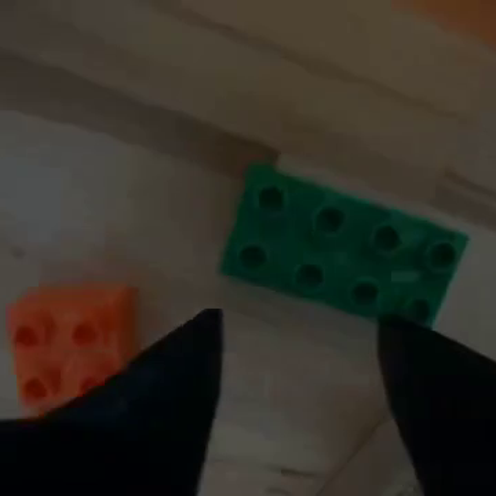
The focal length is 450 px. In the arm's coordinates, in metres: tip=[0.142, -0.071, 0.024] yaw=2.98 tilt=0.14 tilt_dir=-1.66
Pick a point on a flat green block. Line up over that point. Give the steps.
Flat green block: pixel (341, 262)
Where the gripper would land: (302, 303)
Error right in the image ≈ 0.011 m
Error up in the image ≈ 0.012 m
Image right, in the arm's axes = (cos(yaw), sin(yaw)) = (cos(2.98), sin(2.98)) = (-0.987, 0.161)
Image up, in the arm's axes = (-sin(yaw), cos(yaw)) = (-0.161, -0.987)
Move = error right × image right + error up × image up = 0.011 × (-0.987, 0.161) + 0.012 × (-0.161, -0.987) = (-0.013, -0.010) m
Goal = tip + move = (0.142, -0.071) + (-0.013, -0.010) = (0.129, -0.081) m
Distance to move = √((-0.013)² + (-0.010)²) = 0.016 m
Lined up to begin with (within 0.02 m)? 0.016 < 0.02, so yes
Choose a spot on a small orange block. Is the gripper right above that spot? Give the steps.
Small orange block: pixel (66, 343)
Where the gripper would land: (302, 303)
Error right in the image ≈ -0.067 m
Error up in the image ≈ -0.012 m
Image right, in the arm's axes = (cos(yaw), sin(yaw)) = (cos(2.98), sin(2.98)) = (-0.987, 0.161)
Image up, in the arm's axes = (-sin(yaw), cos(yaw)) = (-0.161, -0.987)
Move = error right × image right + error up × image up = -0.067 × (-0.987, 0.161) + (-0.012) × (-0.161, -0.987) = (0.068, 0.001) m
Goal = tip + move = (0.142, -0.071) + (0.068, 0.001) = (0.210, -0.070) m
Distance to move = √(0.068² + 0.001²) = 0.068 m
Lined up (within 0.02 m)? 0.068 ≥ 0.02, so no
